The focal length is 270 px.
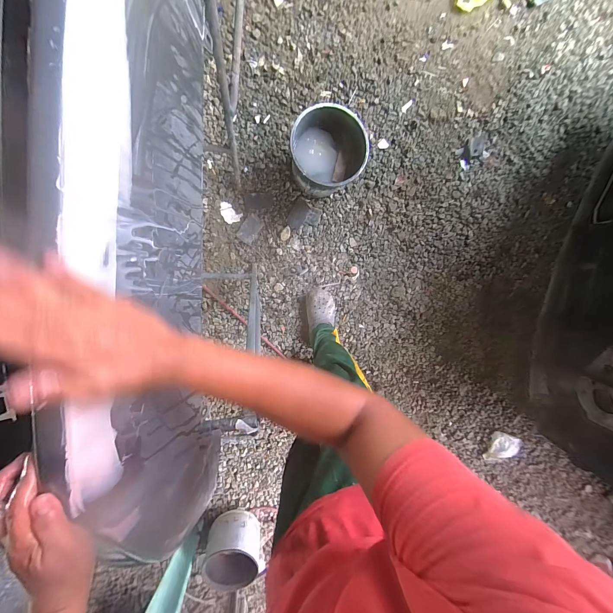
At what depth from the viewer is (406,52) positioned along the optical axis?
1054mm

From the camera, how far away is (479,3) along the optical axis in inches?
40.58

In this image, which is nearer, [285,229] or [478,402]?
[285,229]

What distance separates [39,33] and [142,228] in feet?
0.552

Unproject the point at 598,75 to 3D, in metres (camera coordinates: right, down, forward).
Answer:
(1.177, -0.933, 1.088)

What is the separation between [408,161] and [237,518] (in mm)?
1709

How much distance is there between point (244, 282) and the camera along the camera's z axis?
113.6 centimetres

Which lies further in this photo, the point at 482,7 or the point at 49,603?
the point at 482,7

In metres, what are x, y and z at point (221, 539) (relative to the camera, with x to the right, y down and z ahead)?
(-0.359, 0.978, 1.135)

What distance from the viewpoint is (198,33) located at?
0.424m

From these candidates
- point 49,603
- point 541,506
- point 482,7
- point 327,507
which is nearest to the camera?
point 49,603

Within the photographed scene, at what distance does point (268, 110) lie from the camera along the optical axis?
1.055 m

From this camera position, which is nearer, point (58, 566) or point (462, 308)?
point (58, 566)

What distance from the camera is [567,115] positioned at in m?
1.101

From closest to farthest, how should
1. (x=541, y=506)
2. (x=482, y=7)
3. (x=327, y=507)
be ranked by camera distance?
(x=327, y=507)
(x=482, y=7)
(x=541, y=506)

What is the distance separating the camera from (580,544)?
5.153ft

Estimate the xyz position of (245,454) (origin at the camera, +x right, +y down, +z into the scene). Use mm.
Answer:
(-282, 681, 1245)

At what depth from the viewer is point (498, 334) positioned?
1245mm

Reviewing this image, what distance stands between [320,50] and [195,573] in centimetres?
234.5

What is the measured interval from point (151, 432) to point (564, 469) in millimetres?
2034

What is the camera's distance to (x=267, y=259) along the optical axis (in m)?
1.132

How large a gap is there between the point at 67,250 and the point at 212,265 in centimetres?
89.2

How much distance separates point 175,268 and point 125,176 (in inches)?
5.16
